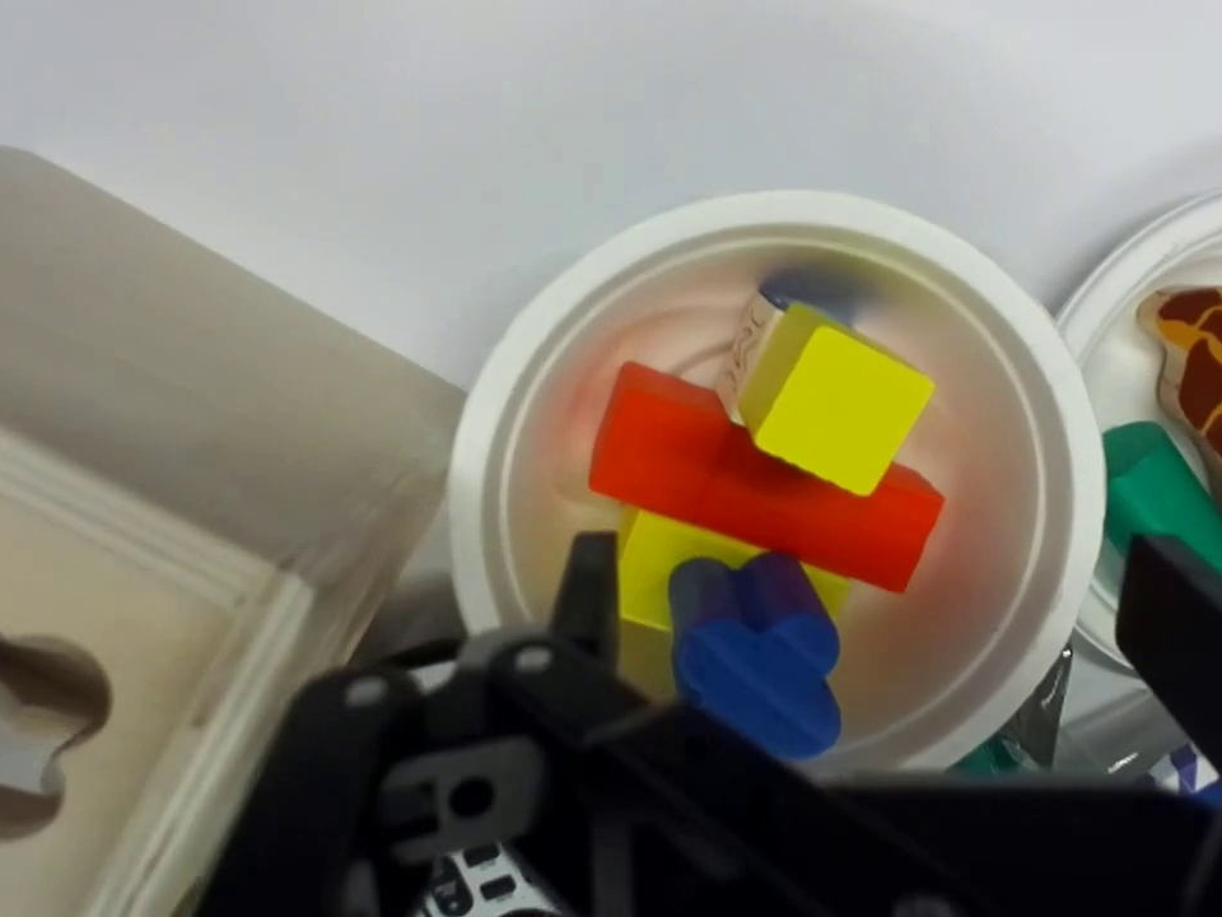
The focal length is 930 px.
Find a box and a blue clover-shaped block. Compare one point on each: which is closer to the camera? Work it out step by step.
Box: at (166, 613), depth ≈ 13.9 cm
Blue clover-shaped block: at (760, 674), depth ≈ 20.2 cm
Comparison: 13.9 < 20.2
Closer to the camera: box
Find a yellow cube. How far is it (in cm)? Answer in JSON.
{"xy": [845, 409], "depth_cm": 20.2}
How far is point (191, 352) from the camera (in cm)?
18.5
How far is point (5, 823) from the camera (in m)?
0.148
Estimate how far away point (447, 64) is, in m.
0.247
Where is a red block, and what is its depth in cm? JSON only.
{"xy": [634, 438], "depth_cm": 23.0}
